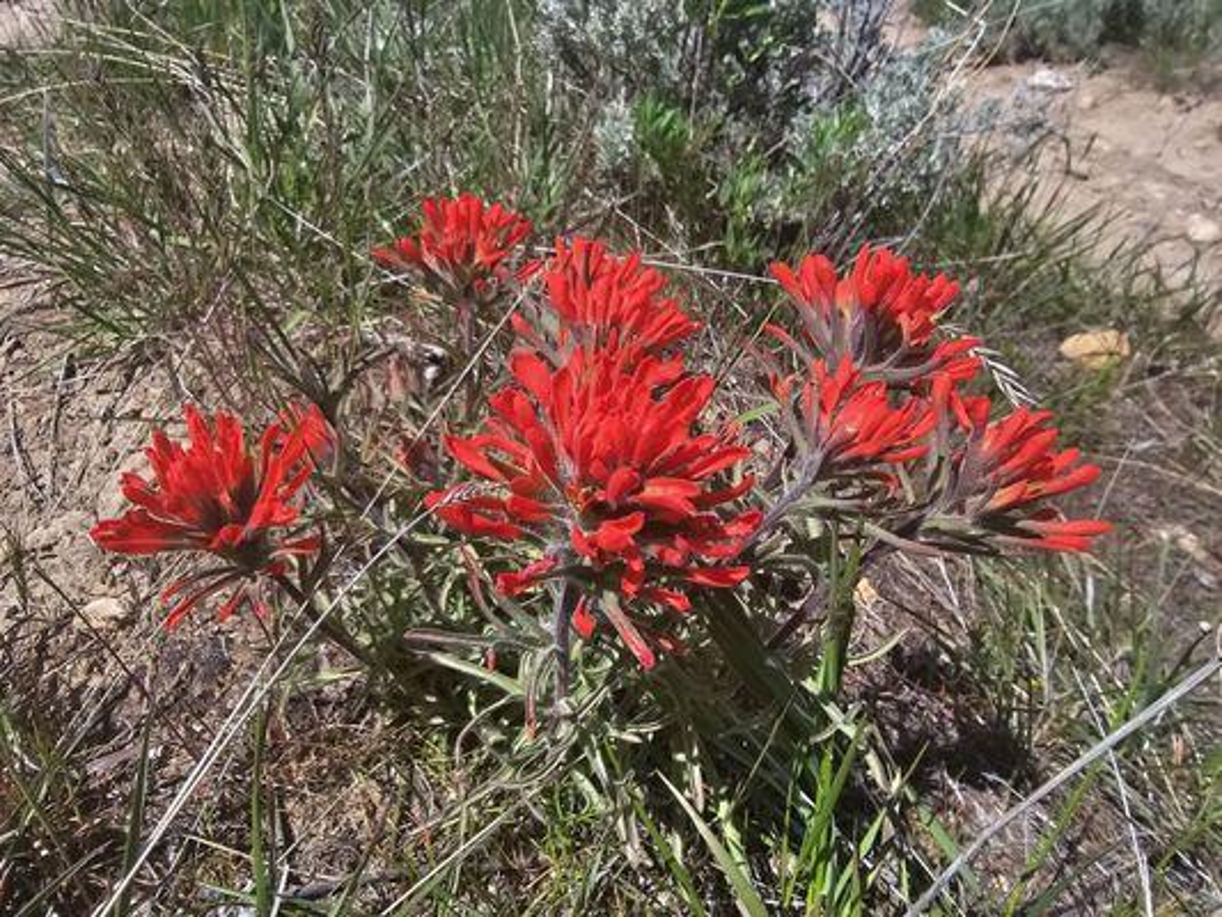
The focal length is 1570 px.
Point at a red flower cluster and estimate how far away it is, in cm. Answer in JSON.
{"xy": [606, 452], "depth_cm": 35.4}
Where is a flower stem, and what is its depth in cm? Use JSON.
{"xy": [329, 624], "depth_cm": 44.2}
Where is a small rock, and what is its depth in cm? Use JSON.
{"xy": [1097, 347], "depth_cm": 79.2}
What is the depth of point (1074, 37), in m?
1.173
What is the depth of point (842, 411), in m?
0.390
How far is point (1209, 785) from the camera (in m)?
0.504
